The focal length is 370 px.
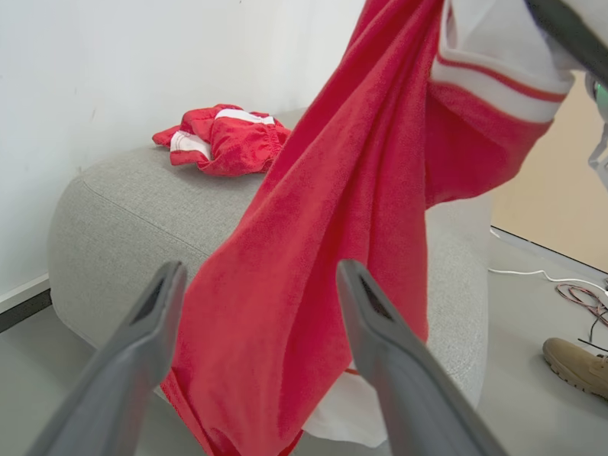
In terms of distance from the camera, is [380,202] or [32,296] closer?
[380,202]

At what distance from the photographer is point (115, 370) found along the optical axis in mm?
66

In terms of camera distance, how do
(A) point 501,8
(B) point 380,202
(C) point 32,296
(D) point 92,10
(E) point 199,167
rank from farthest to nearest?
1. (C) point 32,296
2. (D) point 92,10
3. (E) point 199,167
4. (B) point 380,202
5. (A) point 501,8

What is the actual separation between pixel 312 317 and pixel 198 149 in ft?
1.068

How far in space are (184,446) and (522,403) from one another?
69.1 cm

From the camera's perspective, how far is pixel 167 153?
1.683 feet

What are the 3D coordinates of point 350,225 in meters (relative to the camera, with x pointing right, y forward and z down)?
(0.021, 0.179, -0.001)

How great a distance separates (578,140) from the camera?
1.286 meters

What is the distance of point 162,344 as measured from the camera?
7.9 cm

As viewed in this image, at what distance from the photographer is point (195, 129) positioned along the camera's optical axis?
0.465m

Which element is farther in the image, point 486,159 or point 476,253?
point 476,253

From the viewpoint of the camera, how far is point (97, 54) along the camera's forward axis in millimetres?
538

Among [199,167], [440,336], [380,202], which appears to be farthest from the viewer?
[199,167]

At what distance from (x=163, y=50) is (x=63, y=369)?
1.908 ft

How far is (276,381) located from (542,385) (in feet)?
2.967

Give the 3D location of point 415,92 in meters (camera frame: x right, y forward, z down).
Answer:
(0.046, 0.165, -0.057)

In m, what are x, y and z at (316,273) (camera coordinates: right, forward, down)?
(0.006, 0.186, 0.023)

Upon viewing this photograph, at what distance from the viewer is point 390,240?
17.7 centimetres

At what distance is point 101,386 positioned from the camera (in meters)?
0.063

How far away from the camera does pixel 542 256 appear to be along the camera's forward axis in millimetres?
1474

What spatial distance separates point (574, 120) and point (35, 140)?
4.810ft

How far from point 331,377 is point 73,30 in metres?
0.571

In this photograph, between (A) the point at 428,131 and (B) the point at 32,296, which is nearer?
(A) the point at 428,131
